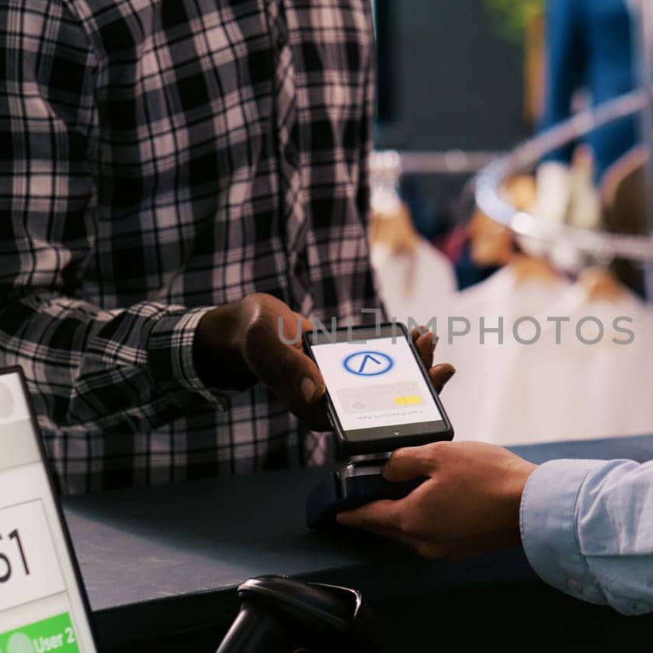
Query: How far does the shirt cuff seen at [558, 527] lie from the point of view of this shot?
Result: 115.4 cm
